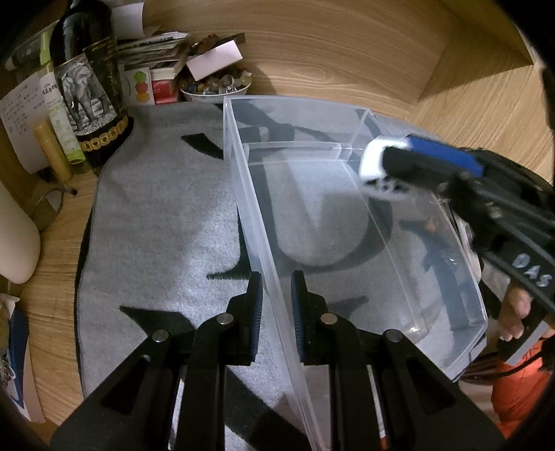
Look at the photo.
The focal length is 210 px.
Looking at this photo, would you say the grey mat located at (x=167, y=215) is nearer to the camera than the desk located at (x=330, y=45)? Answer in JSON. -> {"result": true}
The desk located at (x=330, y=45) is how far from pixel (x=201, y=218) (millimeters)? No need to be exact. Answer in JSON. -> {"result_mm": 355}
how far away is the grey mat located at (x=167, y=215) from pixel (x=318, y=220)
(Unit: millimeters) No need to be exact. Answer in JSON. -> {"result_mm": 142}
How far away from the viewer does pixel (x=222, y=268) sit (millimeters)? No need to be exact. Answer in JSON. -> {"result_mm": 161}
What's the camera depth reading for pixel (x=332, y=350) (millimeters)? No need to be exact. Answer in JSON. -> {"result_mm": 64}
